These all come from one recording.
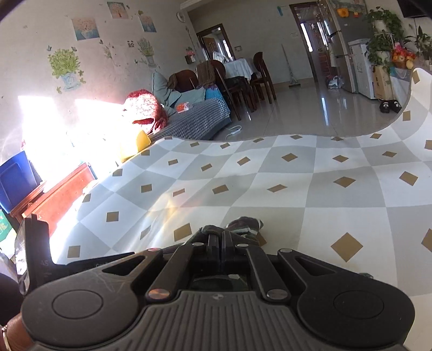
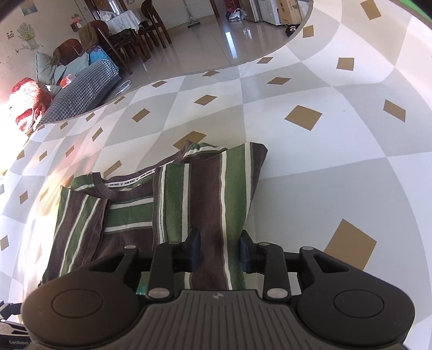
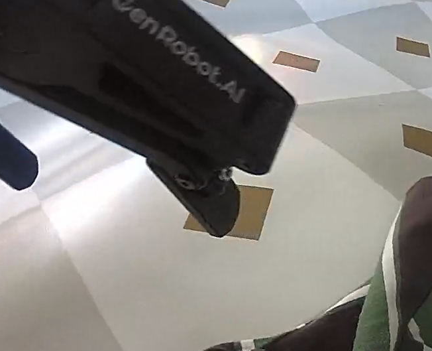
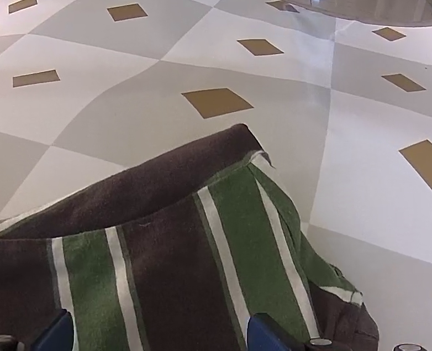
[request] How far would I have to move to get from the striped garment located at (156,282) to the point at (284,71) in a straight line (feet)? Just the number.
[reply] 1.0
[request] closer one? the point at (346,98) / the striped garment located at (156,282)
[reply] striped garment located at (156,282)
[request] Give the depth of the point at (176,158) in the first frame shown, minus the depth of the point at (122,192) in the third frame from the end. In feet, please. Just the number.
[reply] 2.2
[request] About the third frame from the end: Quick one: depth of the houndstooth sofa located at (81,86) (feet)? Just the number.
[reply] 3.9
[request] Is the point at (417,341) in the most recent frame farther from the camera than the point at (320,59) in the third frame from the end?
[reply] No.
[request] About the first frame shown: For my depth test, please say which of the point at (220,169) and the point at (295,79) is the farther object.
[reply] point at (295,79)
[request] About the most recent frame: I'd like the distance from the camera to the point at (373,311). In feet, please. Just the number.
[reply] 0.7
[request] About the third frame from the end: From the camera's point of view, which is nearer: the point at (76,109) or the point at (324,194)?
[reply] point at (324,194)
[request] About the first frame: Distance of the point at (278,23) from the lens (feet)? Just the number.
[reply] 10.7
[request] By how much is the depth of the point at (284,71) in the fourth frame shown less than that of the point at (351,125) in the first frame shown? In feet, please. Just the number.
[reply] 3.3
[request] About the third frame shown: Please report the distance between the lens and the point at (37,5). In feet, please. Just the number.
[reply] 0.3
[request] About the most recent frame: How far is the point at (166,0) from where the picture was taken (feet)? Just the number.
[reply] 1.8
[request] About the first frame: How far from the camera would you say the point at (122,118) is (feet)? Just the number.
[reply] 5.3
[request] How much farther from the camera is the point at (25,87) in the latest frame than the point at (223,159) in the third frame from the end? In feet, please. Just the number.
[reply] 0.3
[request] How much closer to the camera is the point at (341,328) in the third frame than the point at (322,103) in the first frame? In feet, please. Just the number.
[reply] 6.7
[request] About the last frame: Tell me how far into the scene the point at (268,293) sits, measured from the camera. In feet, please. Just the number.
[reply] 0.6
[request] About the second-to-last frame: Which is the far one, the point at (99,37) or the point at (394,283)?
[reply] point at (394,283)
